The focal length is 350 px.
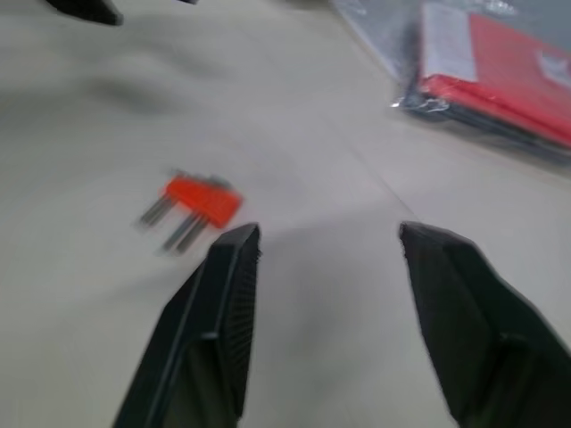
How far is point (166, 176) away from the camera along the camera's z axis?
0.821 feet

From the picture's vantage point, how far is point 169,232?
224mm

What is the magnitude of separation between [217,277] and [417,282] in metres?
0.05

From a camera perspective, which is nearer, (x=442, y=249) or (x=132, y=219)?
(x=442, y=249)

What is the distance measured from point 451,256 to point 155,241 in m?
0.19

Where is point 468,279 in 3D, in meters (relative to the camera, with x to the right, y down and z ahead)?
(0.035, 0.012, 0.066)

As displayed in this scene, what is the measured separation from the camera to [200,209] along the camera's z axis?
23.5 cm

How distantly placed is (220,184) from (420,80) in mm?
250

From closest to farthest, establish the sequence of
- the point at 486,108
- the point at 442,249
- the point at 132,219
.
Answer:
the point at 442,249, the point at 132,219, the point at 486,108

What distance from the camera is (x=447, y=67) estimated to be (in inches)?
13.86

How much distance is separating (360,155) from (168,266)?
197mm

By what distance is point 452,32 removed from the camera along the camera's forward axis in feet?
1.30

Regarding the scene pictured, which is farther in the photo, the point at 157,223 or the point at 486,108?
the point at 486,108

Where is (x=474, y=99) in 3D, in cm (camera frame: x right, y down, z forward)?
(19.5, -11.5, 35.3)

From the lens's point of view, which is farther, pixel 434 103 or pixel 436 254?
pixel 434 103

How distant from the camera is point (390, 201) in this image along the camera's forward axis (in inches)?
11.62

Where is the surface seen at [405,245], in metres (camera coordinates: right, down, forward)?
(0.034, 0.009, 0.097)

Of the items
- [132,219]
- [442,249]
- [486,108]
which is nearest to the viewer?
[442,249]

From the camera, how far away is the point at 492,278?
0.07m

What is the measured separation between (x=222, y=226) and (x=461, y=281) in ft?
0.60

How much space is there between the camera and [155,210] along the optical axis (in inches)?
9.11

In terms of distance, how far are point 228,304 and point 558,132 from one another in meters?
0.43

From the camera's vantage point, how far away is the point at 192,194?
240 mm
